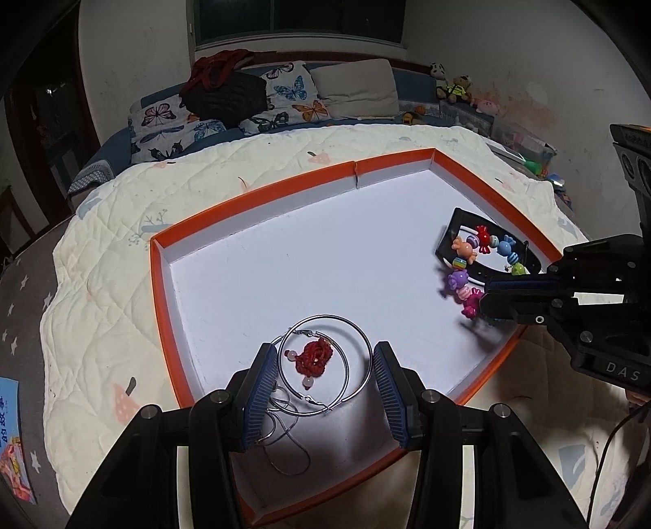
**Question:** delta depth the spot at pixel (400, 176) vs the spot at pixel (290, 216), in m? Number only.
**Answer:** 0.044

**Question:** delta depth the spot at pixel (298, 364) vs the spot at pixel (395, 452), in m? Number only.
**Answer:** 0.045

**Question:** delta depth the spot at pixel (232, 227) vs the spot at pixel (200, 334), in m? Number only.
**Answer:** 0.043

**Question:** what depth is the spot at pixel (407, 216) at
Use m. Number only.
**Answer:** 0.206

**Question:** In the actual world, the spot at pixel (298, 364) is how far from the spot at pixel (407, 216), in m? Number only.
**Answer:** 0.154

